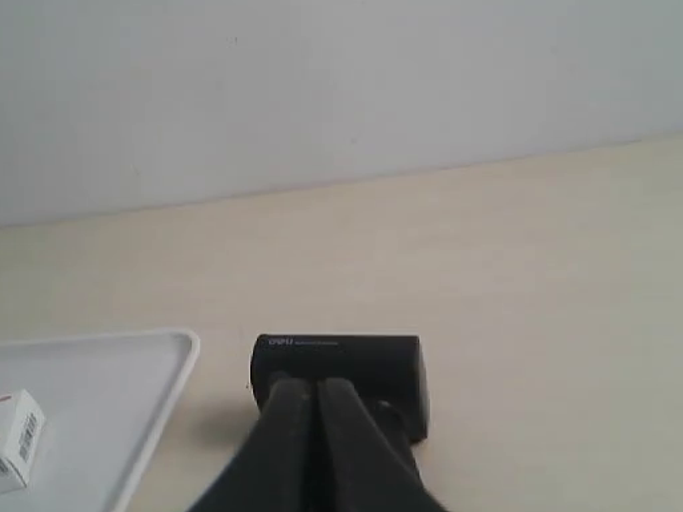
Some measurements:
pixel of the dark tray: Not in view.
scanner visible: Yes.
